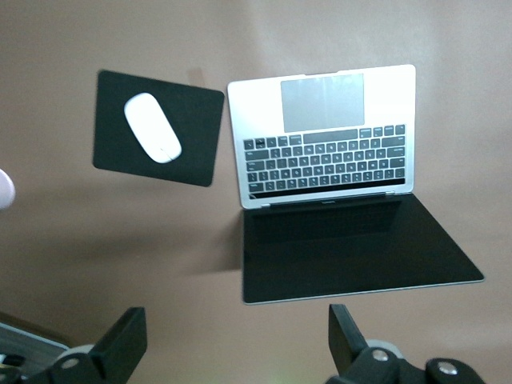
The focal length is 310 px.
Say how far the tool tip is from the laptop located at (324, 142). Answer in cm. Roughly 40.6 cm.
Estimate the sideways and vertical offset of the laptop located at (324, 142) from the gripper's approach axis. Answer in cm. Right by 12.0 cm, up by 12.0 cm.
